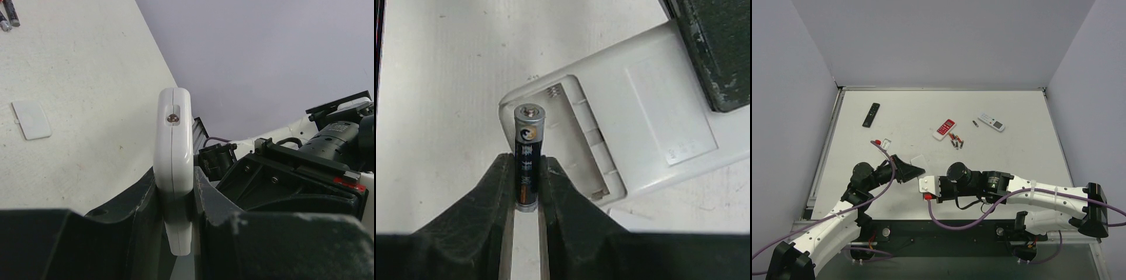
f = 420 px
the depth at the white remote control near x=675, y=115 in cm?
14.1
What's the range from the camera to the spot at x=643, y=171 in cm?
14.6
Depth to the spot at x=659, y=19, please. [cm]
37.6
